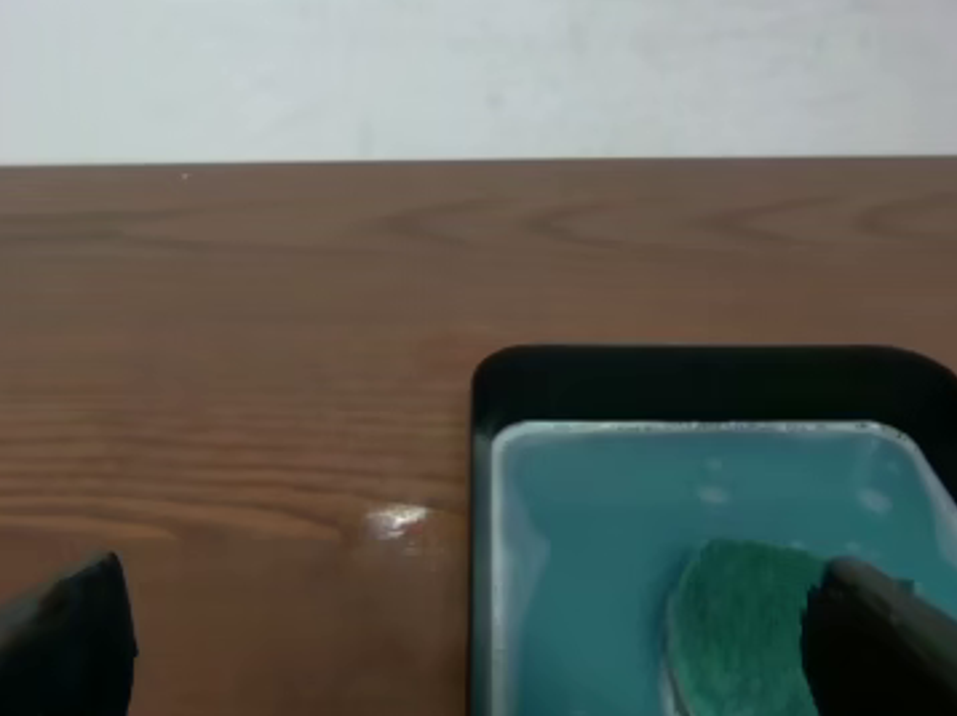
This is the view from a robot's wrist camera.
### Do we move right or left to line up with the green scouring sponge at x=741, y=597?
right

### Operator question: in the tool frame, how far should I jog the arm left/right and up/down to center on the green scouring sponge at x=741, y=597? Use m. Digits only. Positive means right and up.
0.079, -0.117

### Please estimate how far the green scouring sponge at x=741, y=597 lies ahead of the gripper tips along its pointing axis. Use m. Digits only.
0.117

